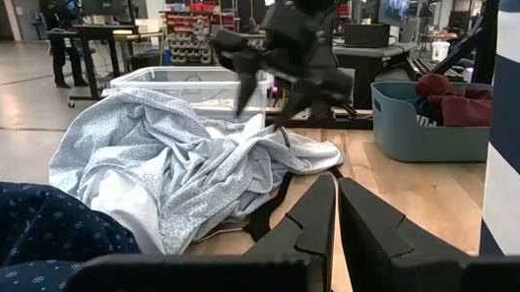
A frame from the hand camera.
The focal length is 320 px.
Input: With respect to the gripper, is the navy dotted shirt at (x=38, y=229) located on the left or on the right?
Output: left
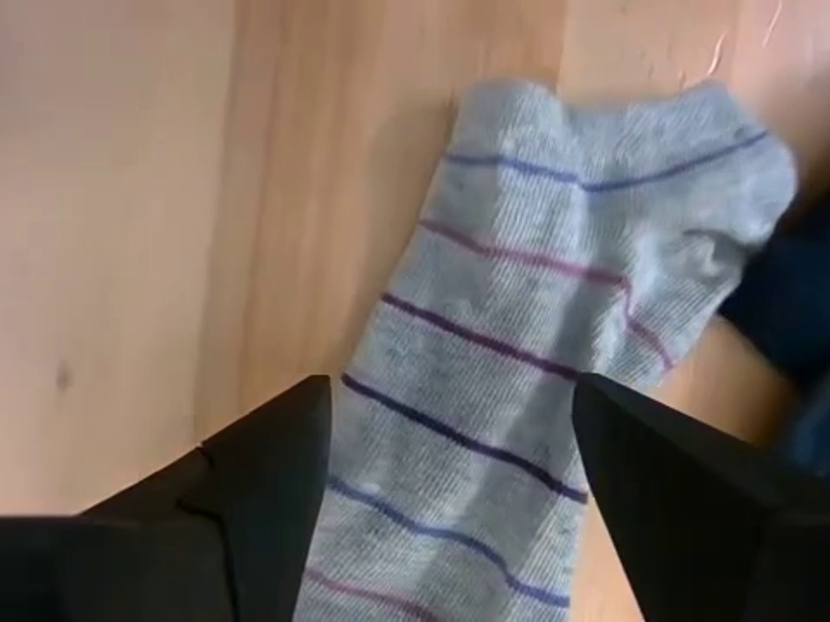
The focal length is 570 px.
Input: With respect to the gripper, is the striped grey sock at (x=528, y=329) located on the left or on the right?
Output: right
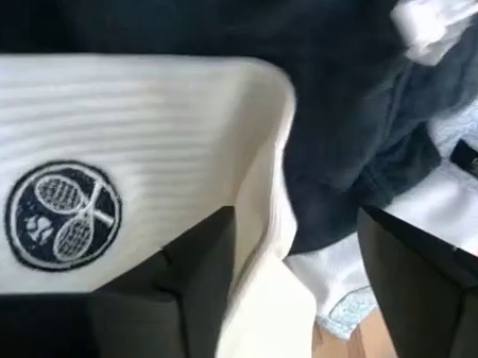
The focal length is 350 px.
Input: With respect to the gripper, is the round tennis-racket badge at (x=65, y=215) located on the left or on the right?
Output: left
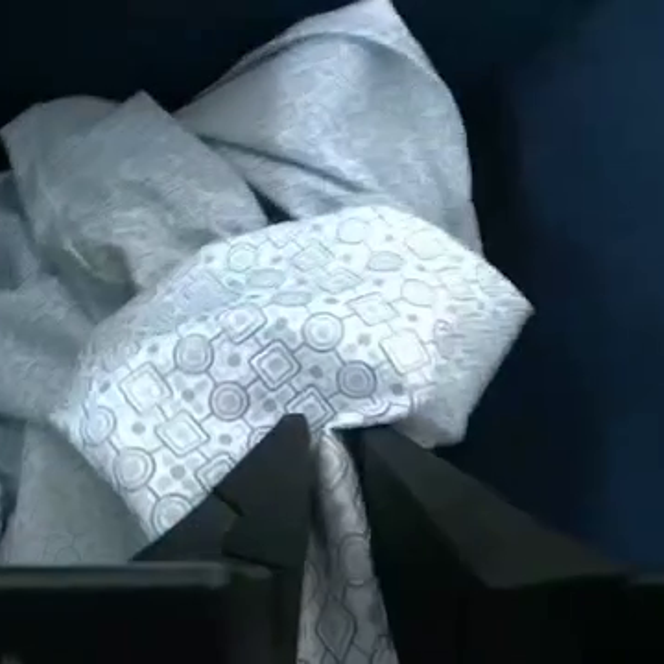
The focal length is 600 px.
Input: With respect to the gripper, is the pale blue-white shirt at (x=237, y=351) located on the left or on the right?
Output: left
